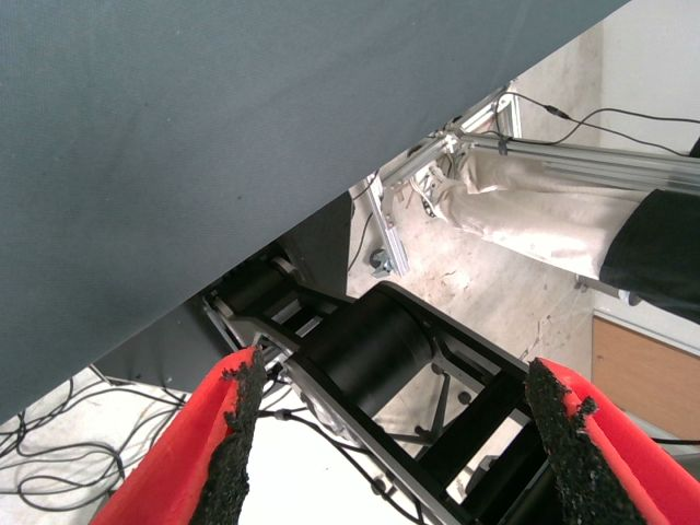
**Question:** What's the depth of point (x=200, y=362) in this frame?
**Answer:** 84.9 centimeters from the camera.

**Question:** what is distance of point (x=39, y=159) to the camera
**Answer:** About 14.6 centimeters from the camera.

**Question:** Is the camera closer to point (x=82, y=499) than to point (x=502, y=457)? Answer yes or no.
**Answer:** No.

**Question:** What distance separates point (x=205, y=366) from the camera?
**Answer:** That's 85.6 centimeters.

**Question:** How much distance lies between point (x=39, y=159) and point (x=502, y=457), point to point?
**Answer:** My estimate is 45.8 centimeters.

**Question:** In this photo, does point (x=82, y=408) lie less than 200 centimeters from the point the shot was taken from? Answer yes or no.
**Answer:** Yes.

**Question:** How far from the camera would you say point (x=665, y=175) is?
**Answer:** Roughly 87.8 centimeters.

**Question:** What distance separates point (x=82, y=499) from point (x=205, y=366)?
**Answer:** Best guess: 58.6 centimeters.

